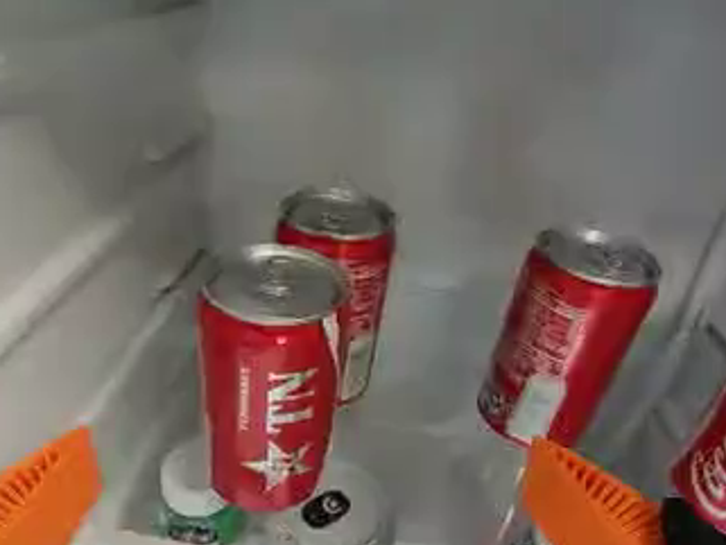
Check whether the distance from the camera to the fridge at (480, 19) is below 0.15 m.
no

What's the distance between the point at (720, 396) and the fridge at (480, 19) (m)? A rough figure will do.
about 0.25 m

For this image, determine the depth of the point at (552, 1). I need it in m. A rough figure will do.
about 0.35 m

